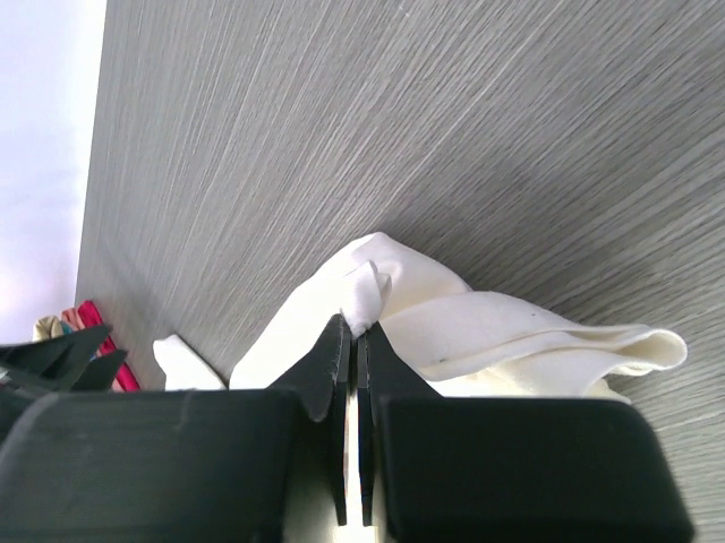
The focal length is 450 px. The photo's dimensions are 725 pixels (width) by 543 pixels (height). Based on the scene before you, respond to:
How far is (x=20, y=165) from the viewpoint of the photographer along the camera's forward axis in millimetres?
507

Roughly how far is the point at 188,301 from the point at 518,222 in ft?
1.202

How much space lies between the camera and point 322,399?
7.5cm

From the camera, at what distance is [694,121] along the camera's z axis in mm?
144

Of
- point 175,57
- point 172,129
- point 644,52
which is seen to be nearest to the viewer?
point 644,52

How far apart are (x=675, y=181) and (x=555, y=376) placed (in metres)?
0.082

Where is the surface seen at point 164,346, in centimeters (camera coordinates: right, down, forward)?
(-22.7, 8.6, 50.3)

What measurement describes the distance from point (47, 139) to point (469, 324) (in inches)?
21.22

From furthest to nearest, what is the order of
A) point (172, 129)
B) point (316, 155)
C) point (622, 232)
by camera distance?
1. point (172, 129)
2. point (316, 155)
3. point (622, 232)

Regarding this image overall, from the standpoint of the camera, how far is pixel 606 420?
0.033 metres

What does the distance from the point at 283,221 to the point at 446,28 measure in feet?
0.542

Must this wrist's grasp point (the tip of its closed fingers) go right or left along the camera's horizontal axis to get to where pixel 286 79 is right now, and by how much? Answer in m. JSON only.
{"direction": "left", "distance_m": 0.044}

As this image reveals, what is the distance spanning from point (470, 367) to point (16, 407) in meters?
0.460

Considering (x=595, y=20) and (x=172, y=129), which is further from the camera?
(x=172, y=129)

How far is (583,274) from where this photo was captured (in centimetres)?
18.2

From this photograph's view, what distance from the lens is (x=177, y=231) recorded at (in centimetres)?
42.6

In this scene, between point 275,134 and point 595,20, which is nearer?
point 595,20

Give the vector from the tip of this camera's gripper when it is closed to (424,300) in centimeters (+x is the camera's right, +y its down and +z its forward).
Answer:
(3.0, -0.4, 5.6)

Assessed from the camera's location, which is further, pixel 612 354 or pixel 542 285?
pixel 542 285

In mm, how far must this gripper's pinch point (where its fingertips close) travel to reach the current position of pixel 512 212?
93

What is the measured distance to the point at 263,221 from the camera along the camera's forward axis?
1.065 feet

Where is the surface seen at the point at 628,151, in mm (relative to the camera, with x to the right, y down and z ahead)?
(95, -43, 159)

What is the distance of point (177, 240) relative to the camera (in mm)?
432

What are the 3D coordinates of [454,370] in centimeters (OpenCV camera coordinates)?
(3.5, 3.8, 16.9)

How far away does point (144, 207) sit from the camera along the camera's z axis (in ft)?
1.526

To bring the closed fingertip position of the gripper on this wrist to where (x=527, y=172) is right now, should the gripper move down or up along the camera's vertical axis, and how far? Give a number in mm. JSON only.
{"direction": "up", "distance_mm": 59}

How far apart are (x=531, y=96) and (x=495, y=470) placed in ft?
0.580
